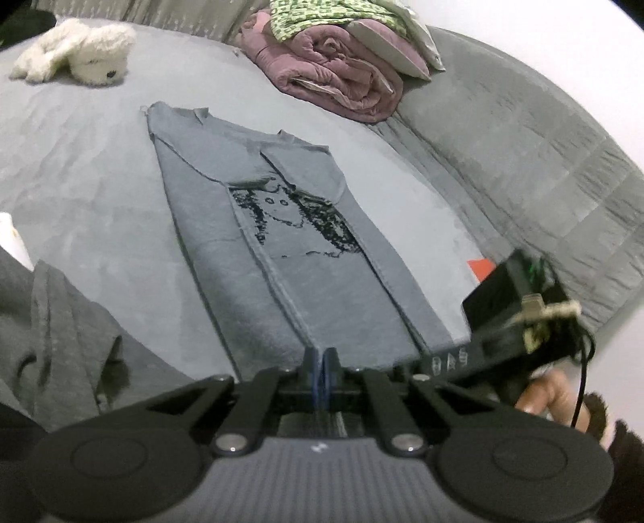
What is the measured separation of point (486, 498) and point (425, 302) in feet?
1.24

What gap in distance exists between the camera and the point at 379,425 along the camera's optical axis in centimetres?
6.8

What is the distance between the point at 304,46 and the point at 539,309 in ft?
3.25

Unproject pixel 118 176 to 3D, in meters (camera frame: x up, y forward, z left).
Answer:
(0.105, 0.233, 0.197)

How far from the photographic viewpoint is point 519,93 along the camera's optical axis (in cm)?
71.8

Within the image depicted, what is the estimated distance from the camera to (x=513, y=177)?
0.72 m

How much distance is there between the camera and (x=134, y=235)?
0.691ft

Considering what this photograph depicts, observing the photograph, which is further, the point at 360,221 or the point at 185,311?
the point at 360,221

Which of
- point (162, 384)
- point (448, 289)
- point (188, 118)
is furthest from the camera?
point (448, 289)

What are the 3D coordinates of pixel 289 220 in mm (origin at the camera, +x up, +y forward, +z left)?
(73, 345, 35)

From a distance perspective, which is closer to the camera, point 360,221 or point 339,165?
point 360,221

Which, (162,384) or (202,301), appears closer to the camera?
(162,384)

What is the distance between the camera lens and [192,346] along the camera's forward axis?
0.19 m

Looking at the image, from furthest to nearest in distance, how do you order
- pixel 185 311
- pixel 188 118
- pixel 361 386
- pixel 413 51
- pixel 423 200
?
pixel 413 51 → pixel 423 200 → pixel 188 118 → pixel 185 311 → pixel 361 386

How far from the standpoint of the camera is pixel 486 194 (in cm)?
78.1

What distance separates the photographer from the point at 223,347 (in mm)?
202

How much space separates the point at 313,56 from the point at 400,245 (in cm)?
75.6

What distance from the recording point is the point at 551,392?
0.507ft

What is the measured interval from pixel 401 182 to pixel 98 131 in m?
0.68

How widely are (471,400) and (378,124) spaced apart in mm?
1214

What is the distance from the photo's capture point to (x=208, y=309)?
0.701 feet

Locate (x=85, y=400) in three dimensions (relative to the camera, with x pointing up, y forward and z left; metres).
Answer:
(-0.050, 0.091, 0.099)

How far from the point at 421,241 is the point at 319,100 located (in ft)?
2.19
